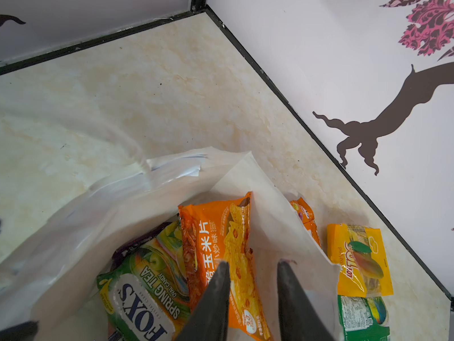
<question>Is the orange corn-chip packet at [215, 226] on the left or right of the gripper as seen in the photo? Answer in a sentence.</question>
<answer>In the photo, the orange corn-chip packet at [215, 226] is found to the left of the gripper.</answer>
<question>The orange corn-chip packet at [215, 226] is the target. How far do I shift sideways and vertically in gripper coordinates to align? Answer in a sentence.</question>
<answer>The alignment correction needed for the orange corn-chip packet at [215, 226] in the tool frame is 4.0 centimetres left and 7.5 centimetres down.</answer>
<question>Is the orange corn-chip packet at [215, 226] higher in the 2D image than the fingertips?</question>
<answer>Yes.</answer>
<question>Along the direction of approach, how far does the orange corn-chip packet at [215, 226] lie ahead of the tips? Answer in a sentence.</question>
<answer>Along where the gripper points, the separation between its tips and the orange corn-chip packet at [215, 226] is 10.5 centimetres.</answer>
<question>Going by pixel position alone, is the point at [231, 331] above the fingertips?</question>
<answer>No.</answer>
